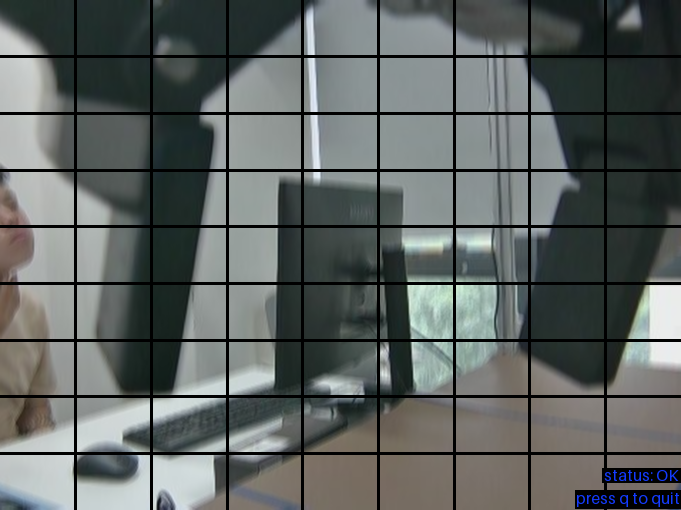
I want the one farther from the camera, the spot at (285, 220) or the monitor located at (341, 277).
Looks like the monitor located at (341, 277).
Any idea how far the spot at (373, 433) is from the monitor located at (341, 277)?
I'd say 12.7 inches.
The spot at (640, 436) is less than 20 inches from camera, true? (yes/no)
No.
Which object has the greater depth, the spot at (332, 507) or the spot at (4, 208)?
The spot at (4, 208), by depth.
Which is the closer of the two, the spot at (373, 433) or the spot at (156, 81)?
Should be the spot at (156, 81).
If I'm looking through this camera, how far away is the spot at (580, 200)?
I'd say 5.5 inches.
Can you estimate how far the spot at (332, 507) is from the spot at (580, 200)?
22.7 inches or so.
